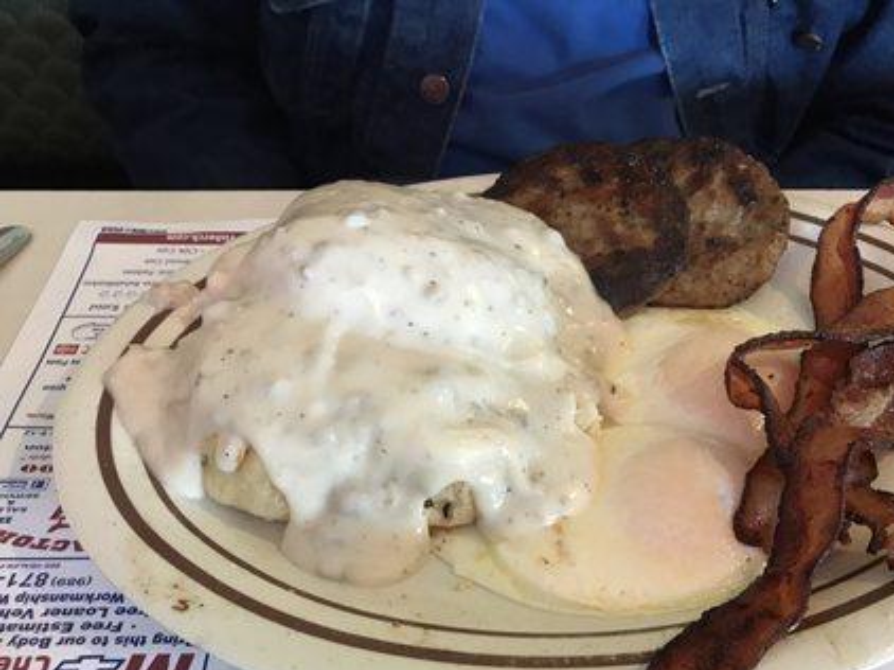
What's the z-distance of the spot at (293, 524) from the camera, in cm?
Depth: 49.7 centimeters.

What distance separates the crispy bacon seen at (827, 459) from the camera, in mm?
489 millimeters.

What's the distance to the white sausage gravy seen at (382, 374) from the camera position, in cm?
The camera is 50.5 centimeters from the white sausage gravy seen at (382, 374).

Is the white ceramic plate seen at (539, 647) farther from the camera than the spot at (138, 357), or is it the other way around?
It would be the spot at (138, 357).

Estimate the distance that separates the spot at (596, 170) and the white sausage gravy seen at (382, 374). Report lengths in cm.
Around 15.0 centimeters, point to point.

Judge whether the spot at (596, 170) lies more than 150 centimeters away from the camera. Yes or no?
No.

